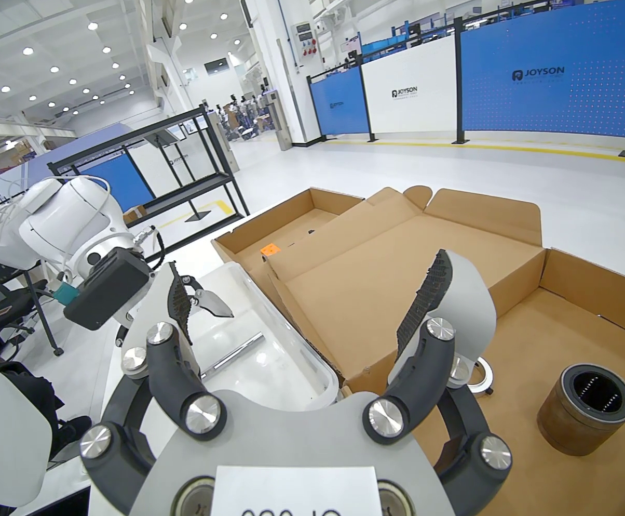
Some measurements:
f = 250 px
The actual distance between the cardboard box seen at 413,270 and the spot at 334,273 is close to 0.4 feet.
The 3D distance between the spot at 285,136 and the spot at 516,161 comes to 12.0 feet.
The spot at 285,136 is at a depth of 14.8 feet.
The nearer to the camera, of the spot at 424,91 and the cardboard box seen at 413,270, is the cardboard box seen at 413,270.
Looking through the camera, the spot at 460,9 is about 9.6 feet away.
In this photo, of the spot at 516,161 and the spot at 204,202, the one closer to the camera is the spot at 516,161.
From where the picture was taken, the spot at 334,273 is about 1.3 feet away.
